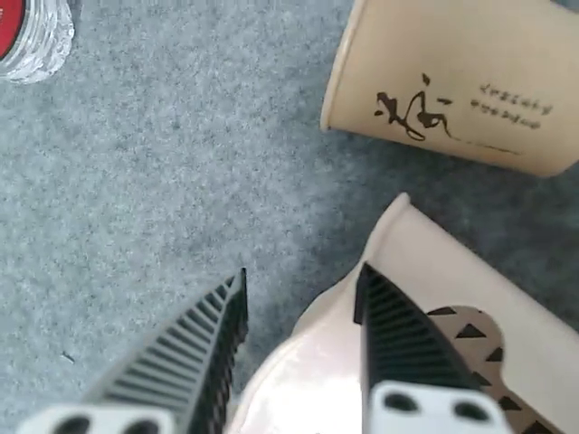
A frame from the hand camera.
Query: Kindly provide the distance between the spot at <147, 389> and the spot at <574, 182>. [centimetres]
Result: Around 18.5 cm.
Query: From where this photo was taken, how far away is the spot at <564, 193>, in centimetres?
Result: Roughly 17.8 cm.
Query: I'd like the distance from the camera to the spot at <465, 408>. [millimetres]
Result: Maybe 75 mm.
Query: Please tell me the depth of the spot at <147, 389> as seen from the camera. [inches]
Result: Close to 3.3 in.
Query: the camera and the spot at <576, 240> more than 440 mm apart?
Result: no
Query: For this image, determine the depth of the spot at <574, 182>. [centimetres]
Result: 17.7 cm or so.
